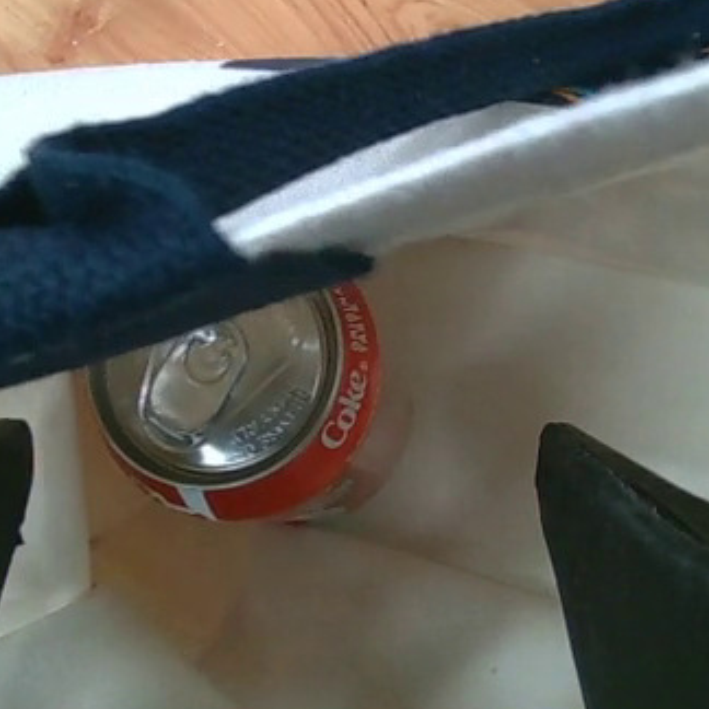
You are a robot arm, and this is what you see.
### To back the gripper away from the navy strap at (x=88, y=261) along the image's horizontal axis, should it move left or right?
right

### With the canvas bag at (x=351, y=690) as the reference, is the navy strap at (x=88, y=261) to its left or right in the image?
left

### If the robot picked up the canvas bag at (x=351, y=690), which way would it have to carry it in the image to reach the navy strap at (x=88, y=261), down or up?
up

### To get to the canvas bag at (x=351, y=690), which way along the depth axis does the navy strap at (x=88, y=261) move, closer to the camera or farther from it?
farther

